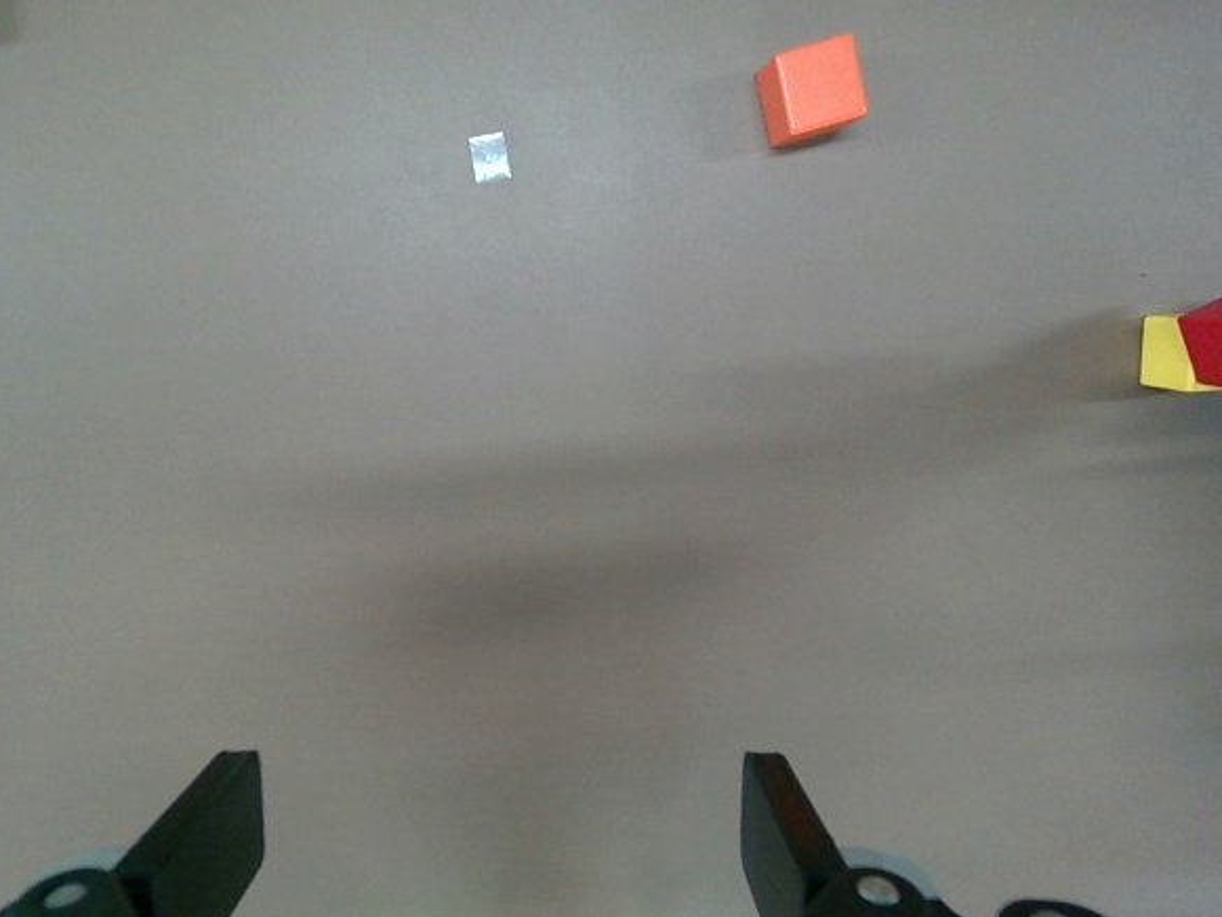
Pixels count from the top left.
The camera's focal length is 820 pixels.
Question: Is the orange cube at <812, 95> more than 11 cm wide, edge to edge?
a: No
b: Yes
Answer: a

